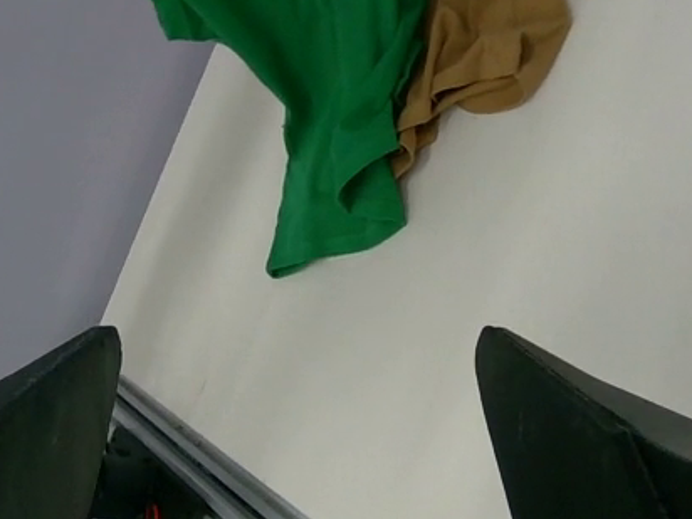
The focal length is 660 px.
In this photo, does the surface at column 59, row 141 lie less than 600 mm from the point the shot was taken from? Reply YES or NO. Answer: NO
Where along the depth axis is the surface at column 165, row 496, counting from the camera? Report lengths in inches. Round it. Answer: Around 25 in.
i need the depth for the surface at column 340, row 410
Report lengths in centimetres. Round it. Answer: Close to 54 cm.
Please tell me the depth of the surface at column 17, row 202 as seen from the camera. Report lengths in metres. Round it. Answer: About 0.82 m from the camera.
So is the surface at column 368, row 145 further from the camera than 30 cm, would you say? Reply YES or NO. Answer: YES
